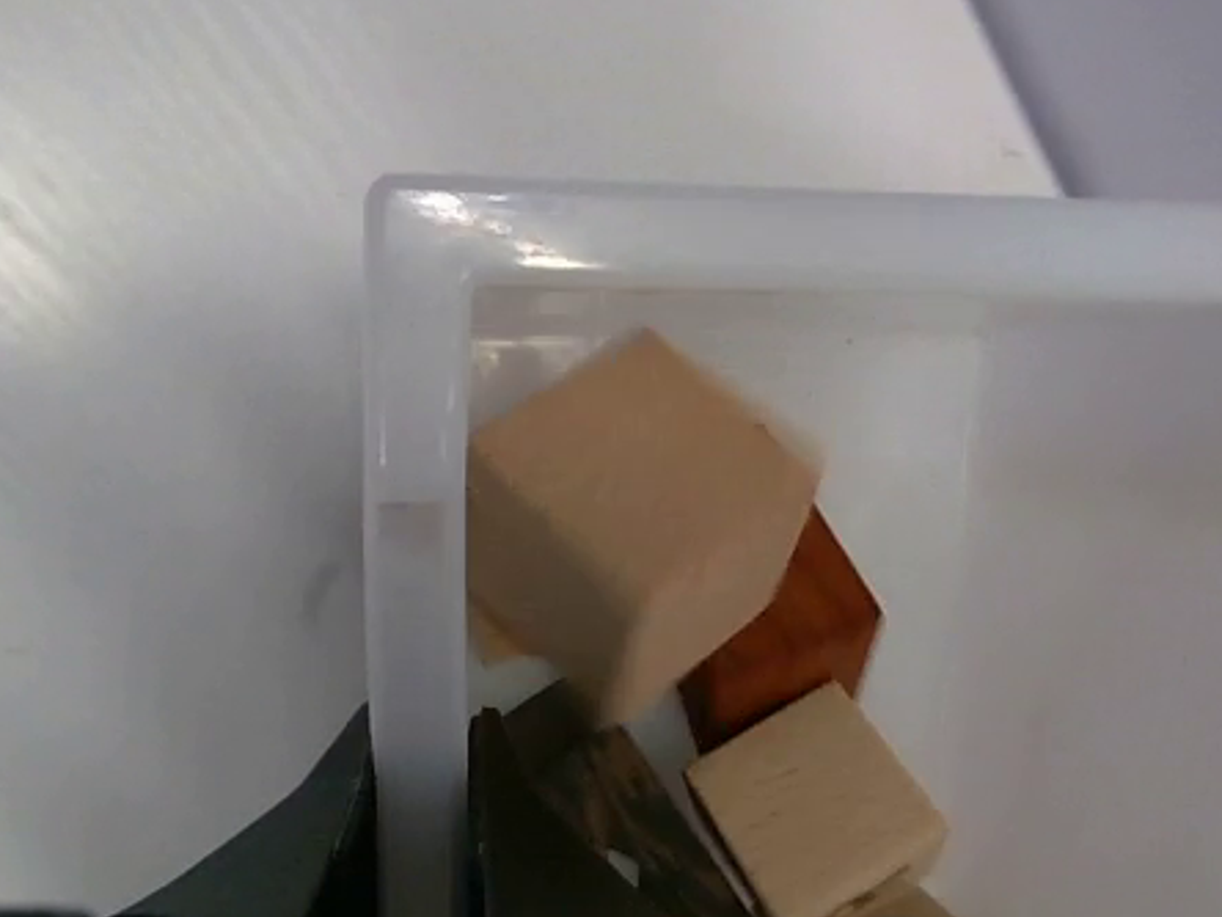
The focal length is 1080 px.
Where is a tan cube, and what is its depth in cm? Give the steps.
Position in the image: (634, 499)
Opposite edges: (511, 634), (734, 397)
Apparent size = sqrt((734 - 511)^2 + (634 - 397)^2) = 325 px
Real size: about 4.3 cm
Depth = focal length * real size / apparent size = 1080 * 4.3 / 325 = 14.3 cm
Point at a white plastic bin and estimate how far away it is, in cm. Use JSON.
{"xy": [989, 362], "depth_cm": 19.3}
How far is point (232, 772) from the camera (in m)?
0.182
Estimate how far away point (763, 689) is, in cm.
16.7
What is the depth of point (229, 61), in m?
0.161
